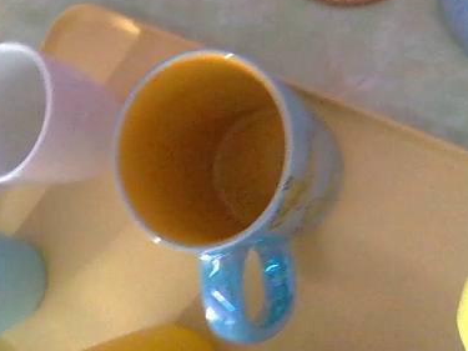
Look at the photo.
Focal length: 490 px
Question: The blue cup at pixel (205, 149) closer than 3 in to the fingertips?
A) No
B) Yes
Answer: A

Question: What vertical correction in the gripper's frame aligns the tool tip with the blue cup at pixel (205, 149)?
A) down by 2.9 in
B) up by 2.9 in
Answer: A

